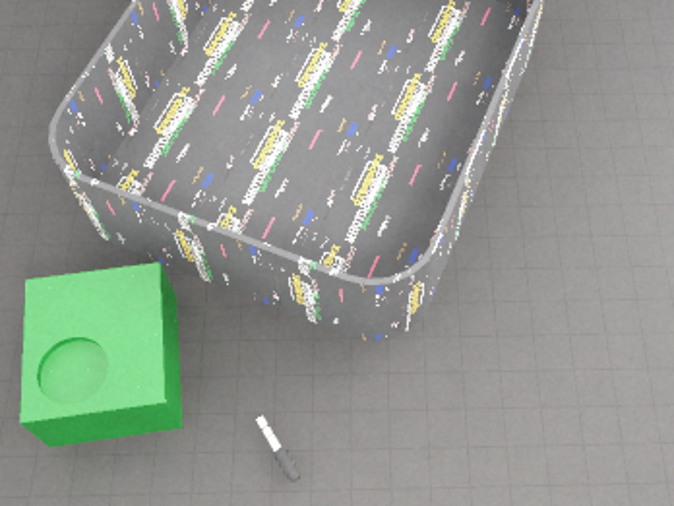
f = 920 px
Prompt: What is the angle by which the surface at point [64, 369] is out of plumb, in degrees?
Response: 90°

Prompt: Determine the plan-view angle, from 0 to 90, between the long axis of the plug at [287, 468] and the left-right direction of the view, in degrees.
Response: 59°

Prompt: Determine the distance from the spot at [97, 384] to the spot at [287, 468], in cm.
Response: 14.9 centimeters

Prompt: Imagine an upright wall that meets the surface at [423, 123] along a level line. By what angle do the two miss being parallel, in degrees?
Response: 90°

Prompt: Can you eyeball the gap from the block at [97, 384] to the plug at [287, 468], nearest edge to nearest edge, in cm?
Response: 5.6 centimeters

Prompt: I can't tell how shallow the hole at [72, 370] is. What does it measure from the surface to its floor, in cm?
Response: 0.7 centimeters

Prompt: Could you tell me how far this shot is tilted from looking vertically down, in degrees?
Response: 26°

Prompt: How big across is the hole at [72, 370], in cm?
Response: 4.9 centimeters

